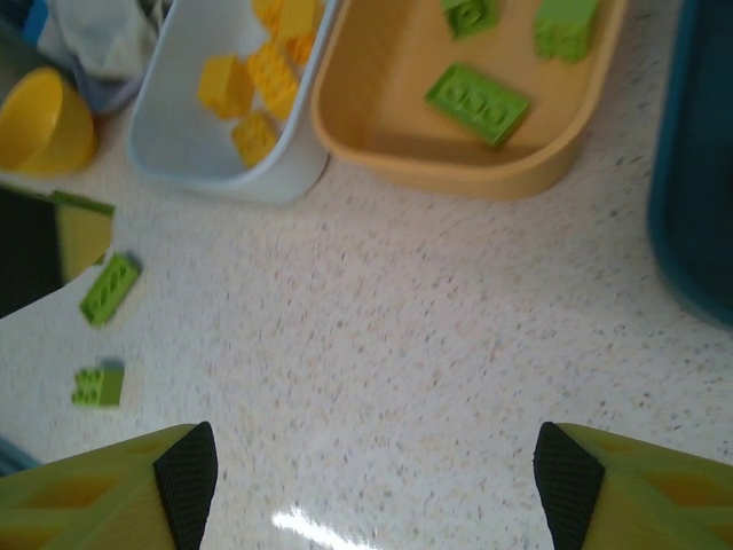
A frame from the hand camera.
Question: Depth of the surface at 715,432 from the viewer? Report lengths in cm.
Answer: 21.2cm

Question: I'm wondering how far the surface at 636,402 is from the surface at 431,205. Report lengths in cm.
Answer: 16.4cm

Question: quick check: the surface at 431,205 or the surface at 96,314 closer to cam?
Answer: The surface at 431,205

Question: From this vantage point, how far off is the surface at 499,114? Report lengths in cm.
Answer: 28.1cm

Question: What's the distance to the surface at 636,402 from the camera position? Report lengths in cm.
Answer: 22.7cm

Question: Could you tell me how far apart the surface at 96,314 and the surface at 499,114 really are? Report lengths in cm.
Answer: 37.2cm

